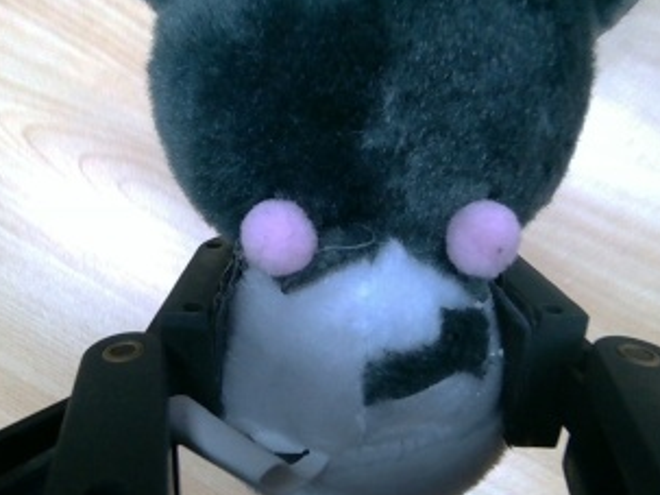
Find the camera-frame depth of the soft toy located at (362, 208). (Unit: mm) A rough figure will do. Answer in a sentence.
The camera depth at the soft toy located at (362, 208) is 69 millimetres.

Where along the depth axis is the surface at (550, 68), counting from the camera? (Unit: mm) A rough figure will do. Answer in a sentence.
The z-distance from the camera to the surface at (550, 68) is 64 millimetres.

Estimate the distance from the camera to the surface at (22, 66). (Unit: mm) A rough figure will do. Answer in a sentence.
Along the camera's viewing axis, the surface at (22, 66) is 211 millimetres out.

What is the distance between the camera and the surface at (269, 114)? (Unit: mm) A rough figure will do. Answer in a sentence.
In camera coordinates, the surface at (269, 114) has a depth of 64 millimetres.

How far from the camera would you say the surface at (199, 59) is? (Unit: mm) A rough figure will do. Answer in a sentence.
The range from the camera to the surface at (199, 59) is 63 millimetres.

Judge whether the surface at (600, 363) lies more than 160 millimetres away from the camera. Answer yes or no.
no

